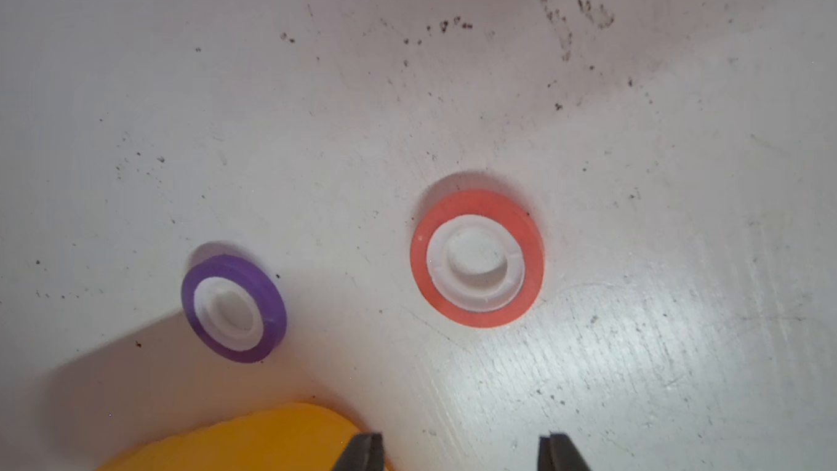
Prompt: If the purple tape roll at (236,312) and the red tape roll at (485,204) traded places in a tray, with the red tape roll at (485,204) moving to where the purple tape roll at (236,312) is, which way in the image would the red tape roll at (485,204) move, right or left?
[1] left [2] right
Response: 1

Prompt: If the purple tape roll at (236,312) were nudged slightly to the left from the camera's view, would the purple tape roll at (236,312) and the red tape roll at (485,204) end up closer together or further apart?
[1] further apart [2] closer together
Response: 1

